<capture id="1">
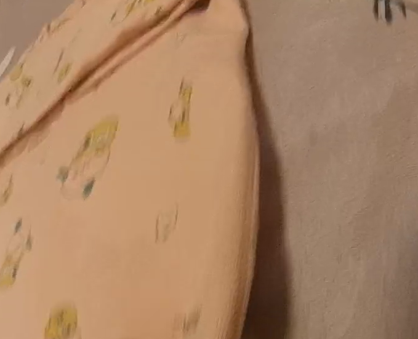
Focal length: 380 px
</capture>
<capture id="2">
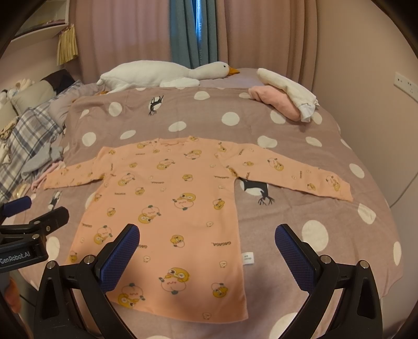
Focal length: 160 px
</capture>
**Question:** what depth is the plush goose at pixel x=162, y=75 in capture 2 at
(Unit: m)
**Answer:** 0.685 m or so.

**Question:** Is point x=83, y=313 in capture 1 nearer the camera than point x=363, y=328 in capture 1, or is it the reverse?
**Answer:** Point x=363, y=328 in capture 1 is nearer.

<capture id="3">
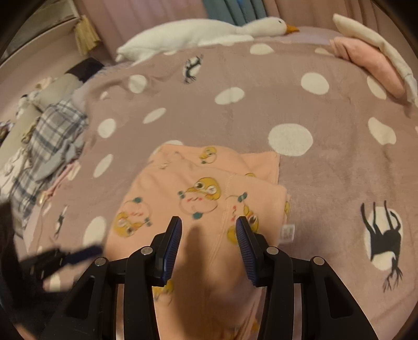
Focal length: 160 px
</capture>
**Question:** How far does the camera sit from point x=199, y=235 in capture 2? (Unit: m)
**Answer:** Its depth is about 0.276 m.

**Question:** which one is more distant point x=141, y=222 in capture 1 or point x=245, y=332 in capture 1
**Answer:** That would be point x=141, y=222 in capture 1.

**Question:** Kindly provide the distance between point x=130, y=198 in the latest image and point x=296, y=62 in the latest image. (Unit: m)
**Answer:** The distance is about 0.433 m.

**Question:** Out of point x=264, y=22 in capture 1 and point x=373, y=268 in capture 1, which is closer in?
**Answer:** Point x=373, y=268 in capture 1 is closest.

